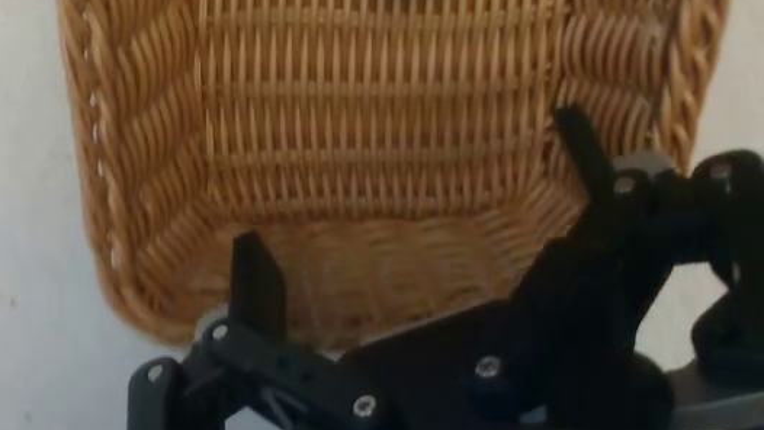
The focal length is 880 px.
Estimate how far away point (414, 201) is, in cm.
34.1
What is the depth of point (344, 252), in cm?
33.7
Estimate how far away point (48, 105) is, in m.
0.33
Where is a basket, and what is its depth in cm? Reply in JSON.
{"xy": [314, 102], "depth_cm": 31.8}
